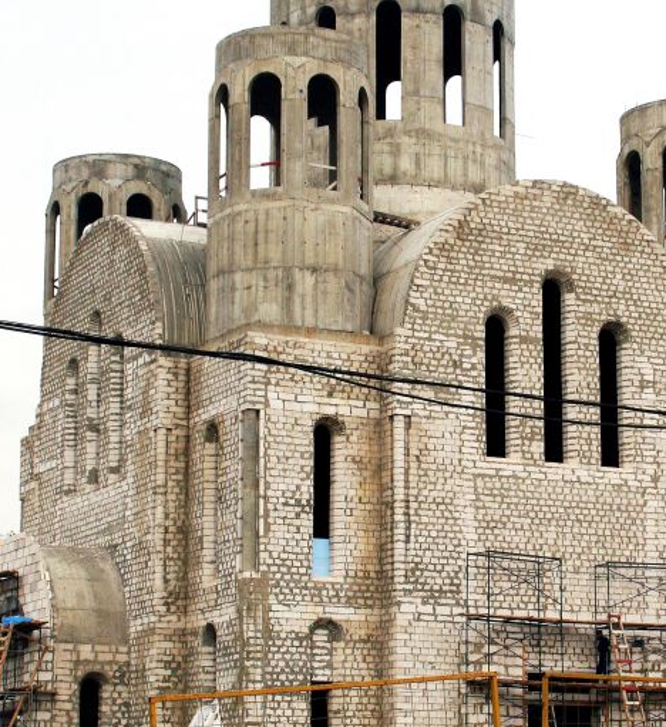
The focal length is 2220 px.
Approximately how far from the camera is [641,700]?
37.2m

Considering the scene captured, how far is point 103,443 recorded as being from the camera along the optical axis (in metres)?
41.1

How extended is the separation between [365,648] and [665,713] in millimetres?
5353

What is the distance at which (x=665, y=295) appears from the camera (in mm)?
39740

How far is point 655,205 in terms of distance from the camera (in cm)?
4289

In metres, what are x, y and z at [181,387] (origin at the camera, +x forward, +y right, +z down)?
(38.88, -2.65, 0.42)

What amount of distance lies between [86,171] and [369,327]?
11.1 meters

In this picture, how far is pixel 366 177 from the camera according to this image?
129ft

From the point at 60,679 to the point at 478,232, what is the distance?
10.5 metres

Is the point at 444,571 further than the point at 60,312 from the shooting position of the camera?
No

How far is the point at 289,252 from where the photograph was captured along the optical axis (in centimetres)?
3765

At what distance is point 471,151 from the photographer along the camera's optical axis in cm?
4326

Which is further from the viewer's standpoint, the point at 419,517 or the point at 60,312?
the point at 60,312

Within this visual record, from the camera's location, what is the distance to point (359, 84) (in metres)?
39.1

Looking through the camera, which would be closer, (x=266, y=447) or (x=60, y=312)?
(x=266, y=447)

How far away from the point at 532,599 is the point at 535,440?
9.04 ft

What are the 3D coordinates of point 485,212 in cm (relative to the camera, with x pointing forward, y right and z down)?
(3852, 265, -262)

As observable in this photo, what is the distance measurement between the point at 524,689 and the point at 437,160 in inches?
451

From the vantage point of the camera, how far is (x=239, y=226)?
125 ft

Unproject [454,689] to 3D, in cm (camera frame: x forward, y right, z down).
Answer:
(3608, 198, 531)

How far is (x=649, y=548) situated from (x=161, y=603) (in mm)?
8438
